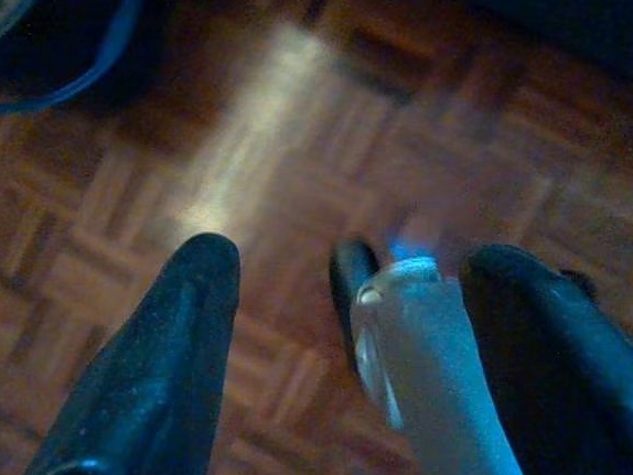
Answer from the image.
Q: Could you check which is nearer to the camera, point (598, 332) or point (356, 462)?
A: point (598, 332)
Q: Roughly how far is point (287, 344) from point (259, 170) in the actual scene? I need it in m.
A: 0.256 m
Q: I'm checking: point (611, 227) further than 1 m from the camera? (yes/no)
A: no
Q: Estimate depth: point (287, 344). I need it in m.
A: 0.648 m
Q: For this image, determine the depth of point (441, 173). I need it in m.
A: 0.632 m
